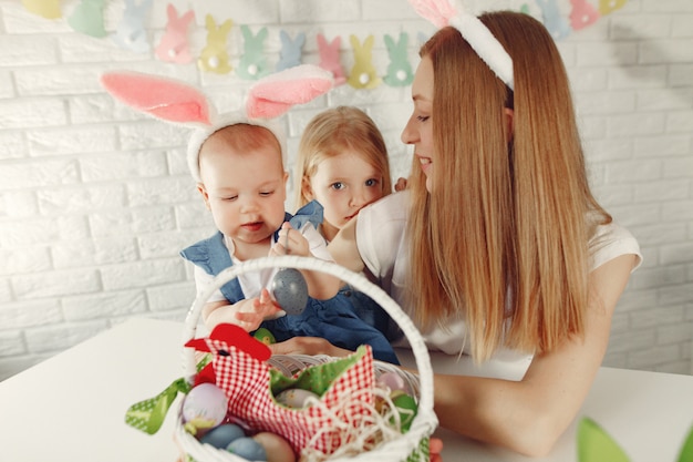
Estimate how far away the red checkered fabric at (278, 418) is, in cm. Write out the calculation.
Edge pixels: (216, 384), (374, 391)
Physical size ≈ 19.4 cm
Size in pixels = √((374 − 216)² + (391 − 384)²) = 158 px
Focal length ≈ 580 px
Depth = focal length × physical size ÷ size in pixels = 580 × 19.4 ÷ 158 = 71.2 cm
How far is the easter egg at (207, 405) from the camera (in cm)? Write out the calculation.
Edge pixels: (182, 406), (227, 406)
Physical size ≈ 5.6 cm
Size in pixels = 227 − 182 = 45 px
Depth = focal length × physical size ÷ size in pixels = 580 × 5.6 ÷ 45 = 72.2 cm
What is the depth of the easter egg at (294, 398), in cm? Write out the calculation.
Edge pixels: (278, 394), (316, 399)
Physical size ≈ 5.1 cm
Size in pixels = √((316 − 278)² + (399 − 394)²) = 38 px
Depth = focal length × physical size ÷ size in pixels = 580 × 5.1 ÷ 38 = 77.8 cm
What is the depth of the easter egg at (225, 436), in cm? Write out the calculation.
Edge pixels: (200, 440), (245, 435)
Physical size ≈ 5.6 cm
Size in pixels = √((245 − 200)² + (440 − 435)²) = 45 px
Depth = focal length × physical size ÷ size in pixels = 580 × 5.6 ÷ 45 = 72.2 cm
